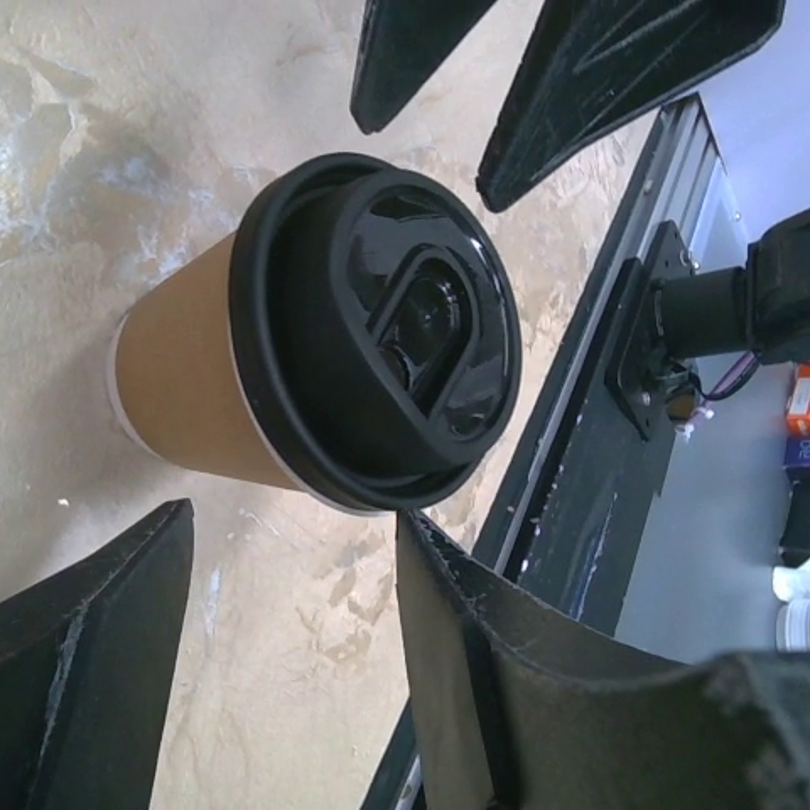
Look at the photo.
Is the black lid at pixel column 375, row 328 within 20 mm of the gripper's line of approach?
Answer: No
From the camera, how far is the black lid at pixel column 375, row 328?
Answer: 138 mm
